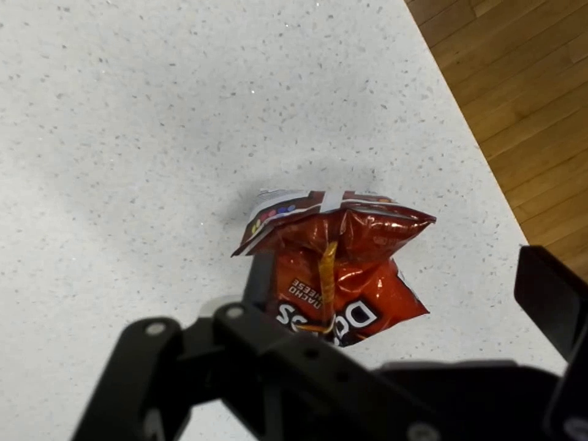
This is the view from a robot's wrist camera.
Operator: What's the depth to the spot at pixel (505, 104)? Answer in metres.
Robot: Roughly 1.130 metres.
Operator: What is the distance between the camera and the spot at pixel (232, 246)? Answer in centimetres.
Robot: Roughly 33.5 centimetres.
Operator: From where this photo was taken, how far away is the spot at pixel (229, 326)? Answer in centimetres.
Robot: Roughly 10.7 centimetres.
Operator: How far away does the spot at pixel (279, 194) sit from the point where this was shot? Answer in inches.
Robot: Roughly 11.1 inches.
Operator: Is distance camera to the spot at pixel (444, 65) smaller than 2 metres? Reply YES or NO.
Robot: YES.
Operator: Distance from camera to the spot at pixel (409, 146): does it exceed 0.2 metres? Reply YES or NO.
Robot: YES.
